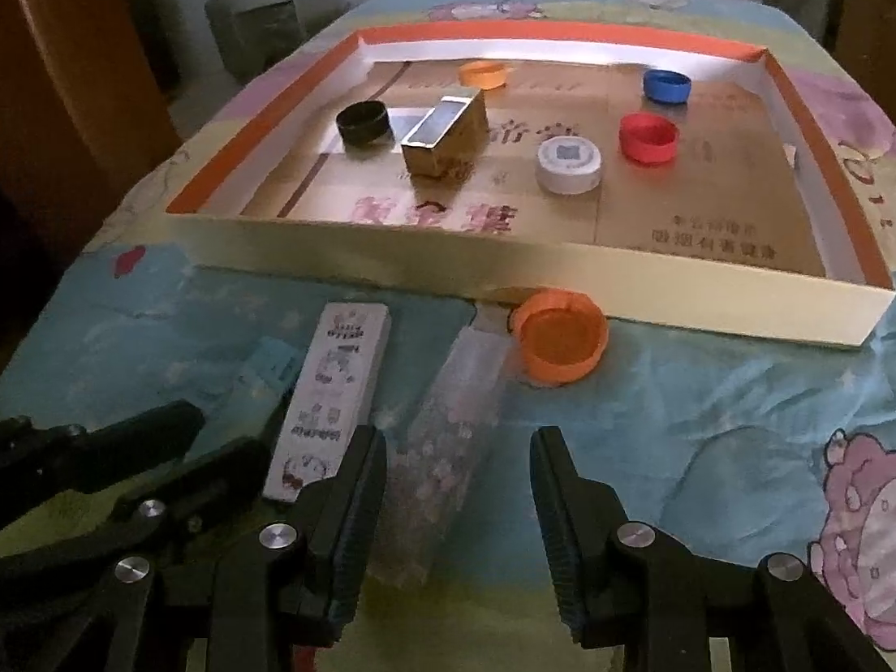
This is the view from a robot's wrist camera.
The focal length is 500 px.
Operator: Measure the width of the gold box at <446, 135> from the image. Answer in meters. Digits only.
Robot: 0.034
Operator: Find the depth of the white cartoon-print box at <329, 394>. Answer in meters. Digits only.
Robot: 0.155
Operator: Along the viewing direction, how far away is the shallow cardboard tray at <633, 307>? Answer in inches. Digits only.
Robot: 6.4
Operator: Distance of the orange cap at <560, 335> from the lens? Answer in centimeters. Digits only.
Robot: 16.0
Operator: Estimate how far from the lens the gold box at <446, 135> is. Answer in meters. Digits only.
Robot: 0.229
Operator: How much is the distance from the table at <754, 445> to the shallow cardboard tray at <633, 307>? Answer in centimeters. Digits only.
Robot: 6.2
